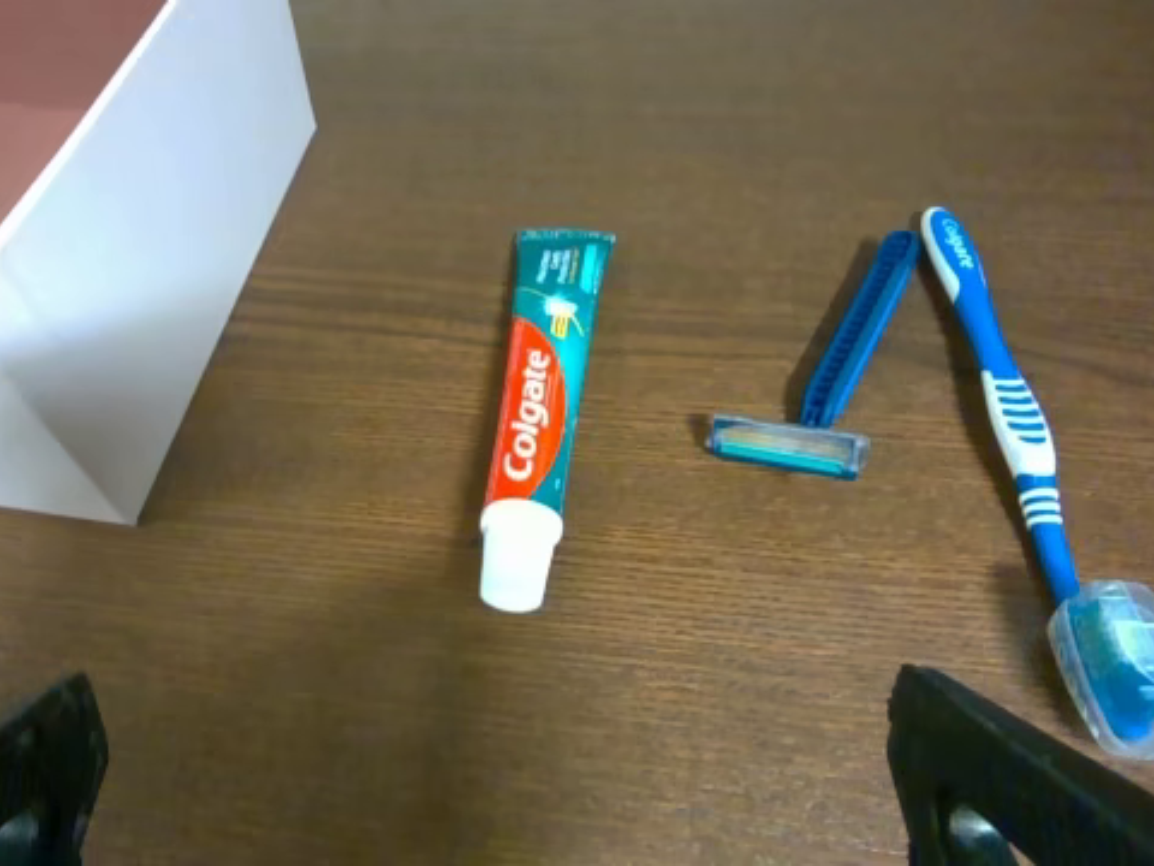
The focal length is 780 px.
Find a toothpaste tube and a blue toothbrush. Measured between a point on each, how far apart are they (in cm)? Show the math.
Toothpaste tube: pixel (561, 253), depth ≈ 26.0 cm
Blue toothbrush: pixel (1121, 653), depth ≈ 17.3 cm
Gap across the image ≈ 15.9 cm
Depth gap = 26.0 - 17.3 = 8.7 cm
Straight-line distance = sqrt(gap across the image^2 + depth gap^2) = sqrt(15.9^2 + 8.7^2) = 18.1 cm
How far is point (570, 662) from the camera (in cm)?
19.6
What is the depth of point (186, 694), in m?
0.195
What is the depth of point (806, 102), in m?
0.329
